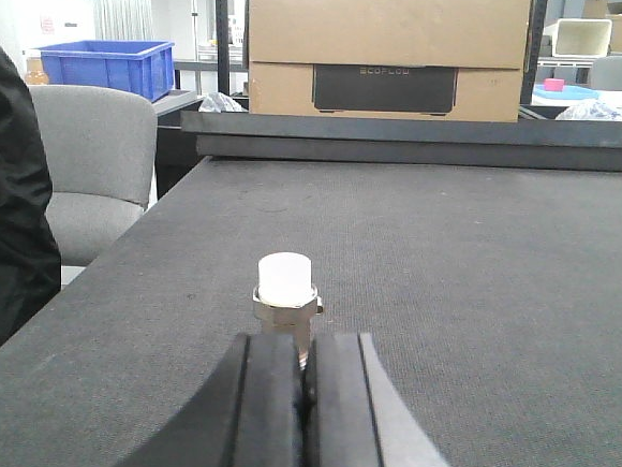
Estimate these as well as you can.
Q1. Less than 20 cm from the camera: is that where pixel (537, 349) is? Write 1 for yes and 0 for no.
A1. 0

Q2. Which sits in front relative to the camera, the cardboard box @ (387, 50) or the blue crate @ (107, 63)?
A2. It looks like the cardboard box is nearer.

Q3. What depth would a depth sensor at the camera report for the grey chair @ (92, 165)?
A3. Estimated at 122.1 cm.

Q4. The belt @ (478, 263) closer than 70 cm to the lens? Write 1 for yes and 0 for no.
A4. 1

